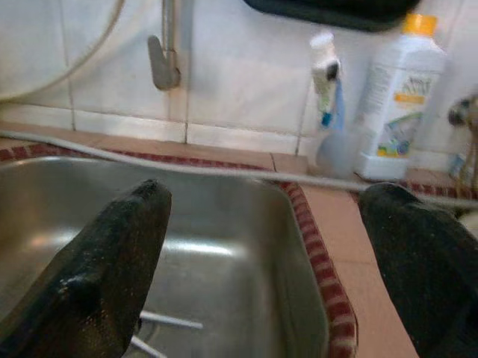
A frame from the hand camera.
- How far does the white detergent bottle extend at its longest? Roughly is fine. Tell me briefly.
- 23 cm, roughly.
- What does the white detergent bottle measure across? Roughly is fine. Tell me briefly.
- The white detergent bottle: about 9 cm.
